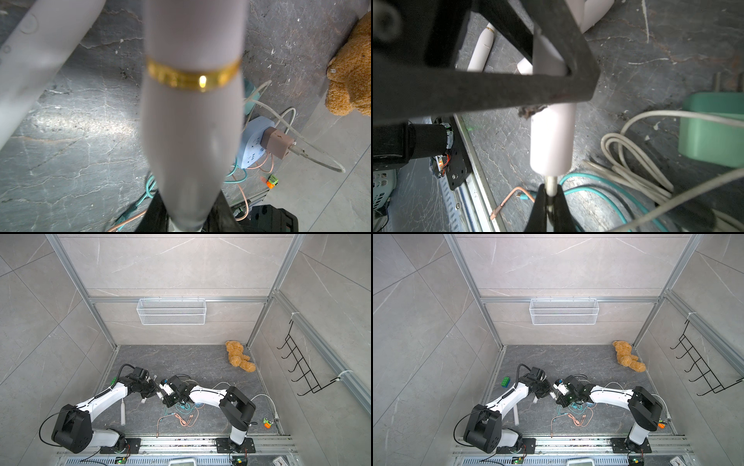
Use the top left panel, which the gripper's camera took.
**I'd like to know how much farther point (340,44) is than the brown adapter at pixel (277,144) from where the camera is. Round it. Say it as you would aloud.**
Fifteen centimetres

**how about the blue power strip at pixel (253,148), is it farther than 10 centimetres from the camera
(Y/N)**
Y

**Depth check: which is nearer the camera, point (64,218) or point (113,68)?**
Point (113,68)

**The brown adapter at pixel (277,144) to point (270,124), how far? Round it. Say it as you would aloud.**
Four centimetres

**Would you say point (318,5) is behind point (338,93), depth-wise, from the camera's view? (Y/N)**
N

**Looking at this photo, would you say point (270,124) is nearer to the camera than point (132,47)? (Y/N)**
N

